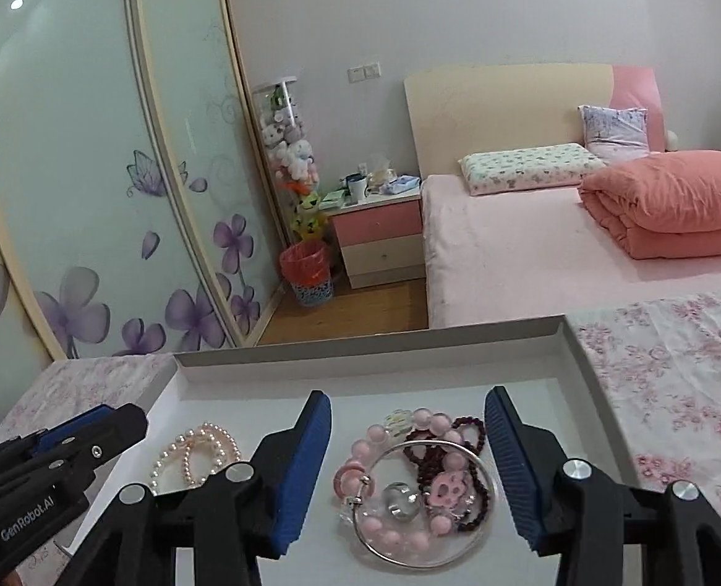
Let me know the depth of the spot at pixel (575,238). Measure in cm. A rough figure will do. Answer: 104 cm
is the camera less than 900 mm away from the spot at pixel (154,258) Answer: No
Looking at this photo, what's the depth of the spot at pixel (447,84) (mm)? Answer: 1730 mm
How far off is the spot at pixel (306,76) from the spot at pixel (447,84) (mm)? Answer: 776 mm
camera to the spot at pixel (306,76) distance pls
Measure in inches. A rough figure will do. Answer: 74 in
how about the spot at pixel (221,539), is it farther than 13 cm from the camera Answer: No
